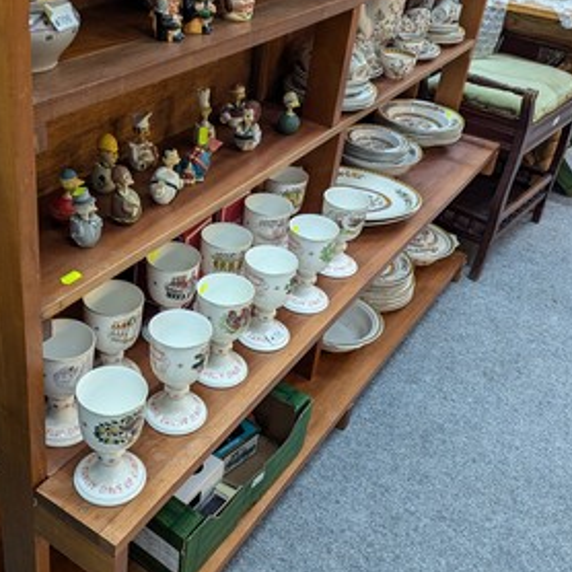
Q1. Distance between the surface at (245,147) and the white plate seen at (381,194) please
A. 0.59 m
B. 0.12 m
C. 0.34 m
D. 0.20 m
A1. A

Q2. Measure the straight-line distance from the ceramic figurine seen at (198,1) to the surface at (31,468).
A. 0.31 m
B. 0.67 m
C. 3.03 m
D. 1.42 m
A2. B

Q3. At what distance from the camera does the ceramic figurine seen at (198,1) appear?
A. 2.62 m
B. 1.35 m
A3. B

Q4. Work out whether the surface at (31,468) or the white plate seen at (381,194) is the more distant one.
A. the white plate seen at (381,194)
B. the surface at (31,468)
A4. A

